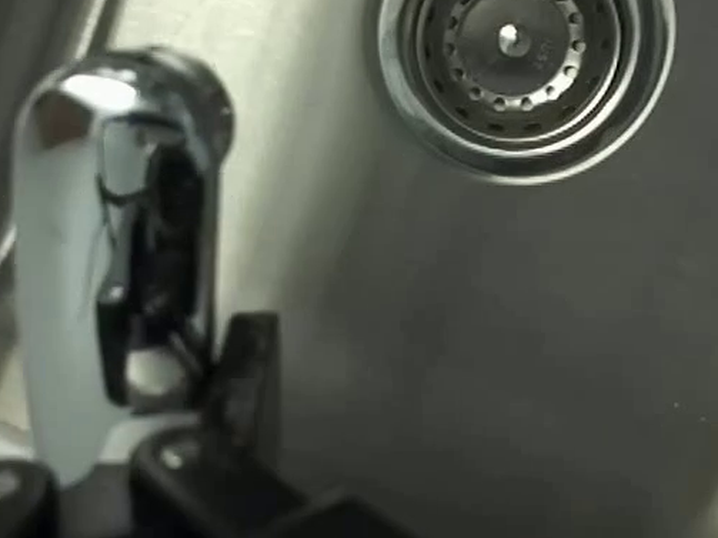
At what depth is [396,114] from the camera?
0.423 metres

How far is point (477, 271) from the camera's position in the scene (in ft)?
1.415

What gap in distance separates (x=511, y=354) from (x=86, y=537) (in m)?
0.336

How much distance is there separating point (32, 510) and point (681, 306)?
1.180ft

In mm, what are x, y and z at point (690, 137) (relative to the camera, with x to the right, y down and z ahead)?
(131, -52, 415)

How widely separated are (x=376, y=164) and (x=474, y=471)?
134mm

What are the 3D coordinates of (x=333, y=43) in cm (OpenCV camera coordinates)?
(-1.0, -9.1, 41.8)

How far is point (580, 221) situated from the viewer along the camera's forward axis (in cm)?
42.5

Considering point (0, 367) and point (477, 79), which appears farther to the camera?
point (477, 79)

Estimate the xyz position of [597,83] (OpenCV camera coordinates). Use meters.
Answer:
(0.096, -0.075, 0.420)

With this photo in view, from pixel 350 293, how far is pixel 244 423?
1.008ft

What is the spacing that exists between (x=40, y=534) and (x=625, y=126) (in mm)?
353

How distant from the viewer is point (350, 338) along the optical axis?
1.436 ft

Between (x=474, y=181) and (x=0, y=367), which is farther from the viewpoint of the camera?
(x=474, y=181)

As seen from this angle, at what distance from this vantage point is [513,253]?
0.429 m

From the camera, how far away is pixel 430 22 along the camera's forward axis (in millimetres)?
420

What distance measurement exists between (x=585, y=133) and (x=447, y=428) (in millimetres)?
134

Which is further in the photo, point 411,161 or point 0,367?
point 411,161

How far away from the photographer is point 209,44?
41.9cm

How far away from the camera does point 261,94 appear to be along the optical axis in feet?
1.388

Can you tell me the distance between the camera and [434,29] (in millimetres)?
422
